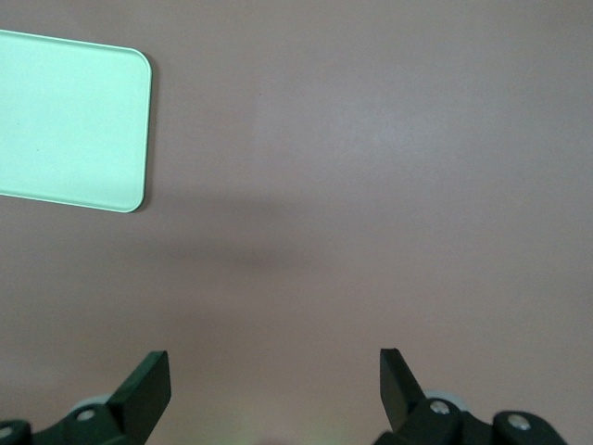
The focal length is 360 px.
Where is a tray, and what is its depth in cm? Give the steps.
Pixel: (75, 97)
Edge pixels: (66, 203), (76, 41)
Size in pixels = √((76 - 66)² + (203 - 41)²) = 162 px
True size ≈ 26.7 cm
Distance = focal length · true size / size in pixels = 360 · 26.7 / 162 = 59.3 cm
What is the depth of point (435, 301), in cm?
61.9
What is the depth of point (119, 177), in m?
0.61
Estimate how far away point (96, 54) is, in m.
0.57
